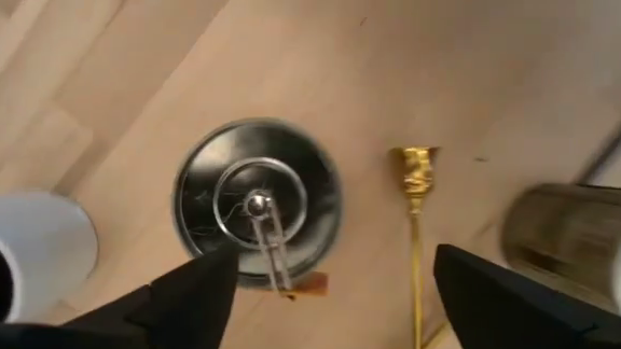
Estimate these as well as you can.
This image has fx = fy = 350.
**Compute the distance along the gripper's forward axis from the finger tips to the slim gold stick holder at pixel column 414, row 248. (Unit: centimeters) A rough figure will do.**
Around 12 cm.

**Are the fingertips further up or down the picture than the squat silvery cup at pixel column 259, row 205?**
Down.

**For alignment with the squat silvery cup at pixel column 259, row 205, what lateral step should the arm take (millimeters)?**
Left by 29 mm.

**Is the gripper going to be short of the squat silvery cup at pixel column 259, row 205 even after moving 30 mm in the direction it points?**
Yes.

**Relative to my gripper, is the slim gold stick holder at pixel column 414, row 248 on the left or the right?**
Right.

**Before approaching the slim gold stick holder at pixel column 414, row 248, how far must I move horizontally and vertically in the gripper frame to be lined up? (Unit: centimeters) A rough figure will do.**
Right by 7 cm / down by 6 cm.

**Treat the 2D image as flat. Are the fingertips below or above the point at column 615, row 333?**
Above.

